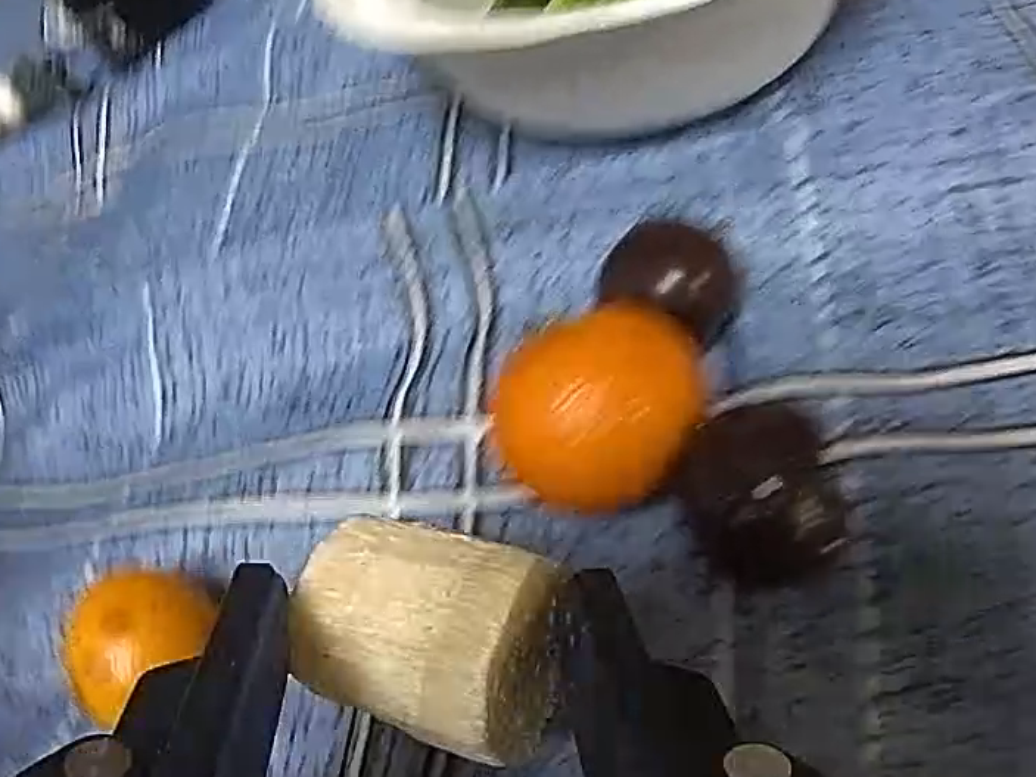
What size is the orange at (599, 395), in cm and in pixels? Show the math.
Physical span ≈ 3.5 cm
Edge pixels: (541, 499), (650, 308)
Apparent span = √((650 - 541)² + (499 - 308)²) = 220 px
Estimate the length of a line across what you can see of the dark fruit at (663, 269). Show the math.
Physical span ≈ 2.5 cm
Edge pixels: (614, 248), (737, 301)
Apparent span = √((737 - 614)² + (301 - 248)²) = 134 px
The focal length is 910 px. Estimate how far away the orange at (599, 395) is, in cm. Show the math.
Distance = focal length · physical span / apparent span = 910 · 3.5 / 220 = 14.5 cm
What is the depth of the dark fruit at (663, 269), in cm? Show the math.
Distance = focal length · physical span / apparent span = 910 · 2.5 / 134 = 17.0 cm
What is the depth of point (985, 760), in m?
0.101
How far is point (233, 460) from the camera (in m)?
0.197
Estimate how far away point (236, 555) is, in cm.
18.0
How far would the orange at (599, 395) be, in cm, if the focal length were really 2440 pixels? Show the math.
Distance = focal length · physical span / apparent span = 2440 · 3.5 / 220 = 38.8 cm
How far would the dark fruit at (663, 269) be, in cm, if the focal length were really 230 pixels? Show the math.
Distance = focal length · physical span / apparent span = 230 · 2.5 / 134 = 4.3 cm
